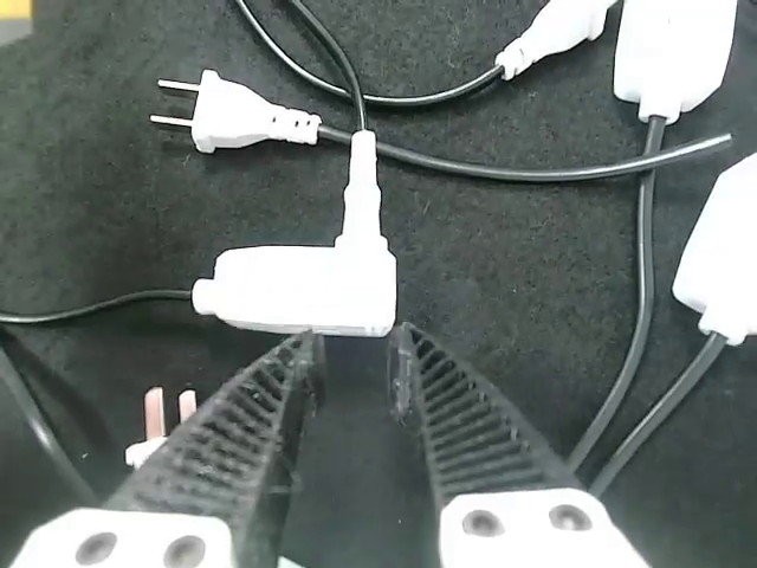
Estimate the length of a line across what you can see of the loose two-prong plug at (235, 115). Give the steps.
Actual span ≈ 2.1 cm
Edges: (222, 148), (248, 87)
Span in pixels = sqrt((248 - 222)^2 + (148 - 87)^2) = 66 px
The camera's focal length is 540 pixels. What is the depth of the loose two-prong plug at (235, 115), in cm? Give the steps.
Depth = focal length * actual span / span in pixels = 540 * 2.1 / 66 = 17.2 cm
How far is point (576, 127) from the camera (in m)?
0.181
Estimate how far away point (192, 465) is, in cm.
8.7
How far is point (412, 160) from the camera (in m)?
0.176
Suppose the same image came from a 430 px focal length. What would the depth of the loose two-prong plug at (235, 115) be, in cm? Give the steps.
Depth = focal length * actual span / span in pixels = 430 * 2.1 / 66 = 13.7 cm
